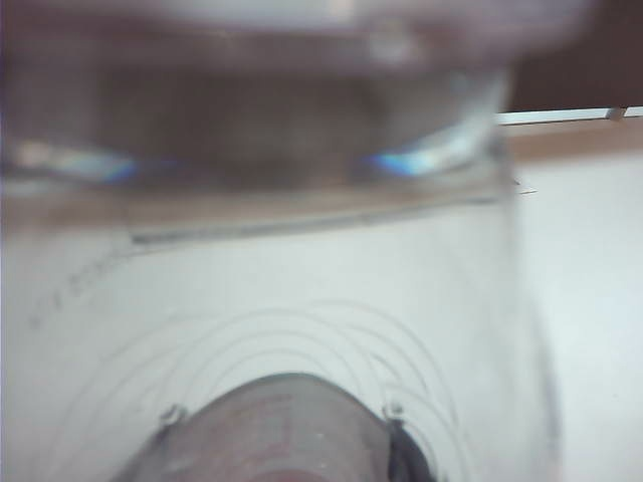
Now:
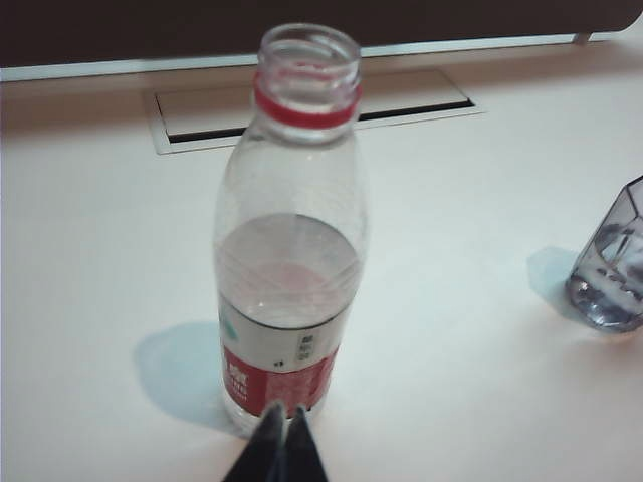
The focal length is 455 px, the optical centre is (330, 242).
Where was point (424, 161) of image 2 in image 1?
[471, 252]
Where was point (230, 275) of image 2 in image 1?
moved
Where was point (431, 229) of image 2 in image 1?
[502, 352]
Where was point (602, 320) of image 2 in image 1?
out of view
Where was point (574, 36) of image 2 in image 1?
[607, 111]
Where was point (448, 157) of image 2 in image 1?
[501, 246]
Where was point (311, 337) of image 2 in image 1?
out of view
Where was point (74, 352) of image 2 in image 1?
out of view
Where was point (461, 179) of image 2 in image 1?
[525, 275]
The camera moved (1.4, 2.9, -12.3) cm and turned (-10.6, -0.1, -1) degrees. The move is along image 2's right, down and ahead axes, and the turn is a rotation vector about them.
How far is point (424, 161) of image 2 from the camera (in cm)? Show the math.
Same point in image 1: (471, 252)
Lens distortion: small
Corrected for the turn = (471, 252) rotated by (10.6, 0.1, 1) degrees = (474, 170)
Shift in x = 474 - 424 = 50 px
Pixels from centre = 474 - 330 = 144 px
Depth = (focal length * move right - pixels from centre * move ahead) / shift = (455 * 1.4 - 144 * (-12.3)) / 50 = (637 - (-1771.2)) / 50 = 2408.2 / 50 = 48.2 cm
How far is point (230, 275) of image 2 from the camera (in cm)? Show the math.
Same point in image 1: it moved, so can't triangulate
Depth ~ 17.5 cm
